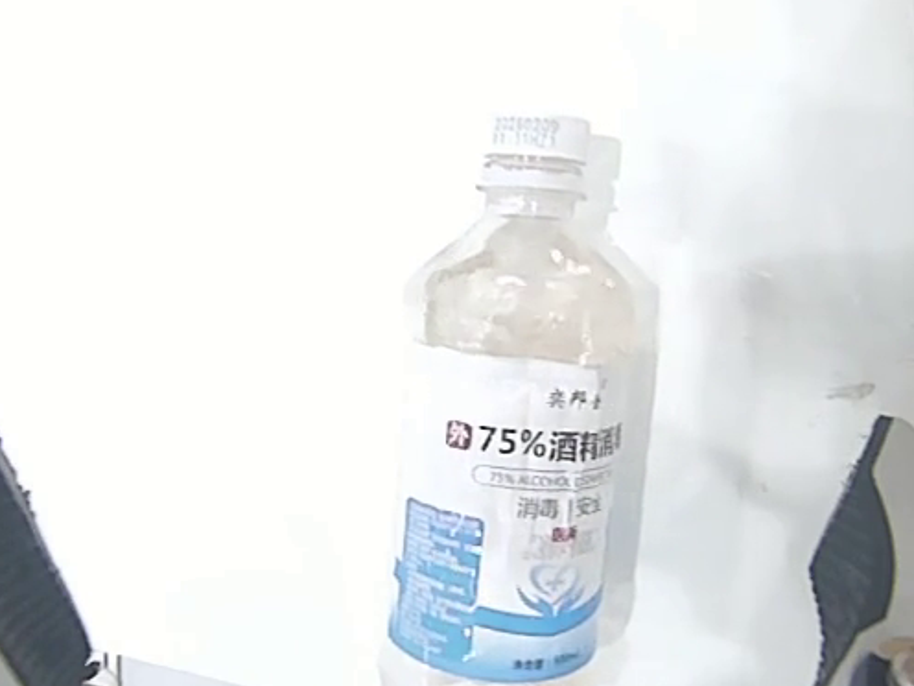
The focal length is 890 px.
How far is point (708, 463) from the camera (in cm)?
27.9
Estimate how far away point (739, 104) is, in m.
0.258
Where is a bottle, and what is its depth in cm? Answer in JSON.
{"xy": [522, 316], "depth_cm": 23.1}
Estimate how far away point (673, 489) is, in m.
0.283
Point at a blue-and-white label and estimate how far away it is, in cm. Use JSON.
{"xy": [505, 445], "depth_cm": 23.0}
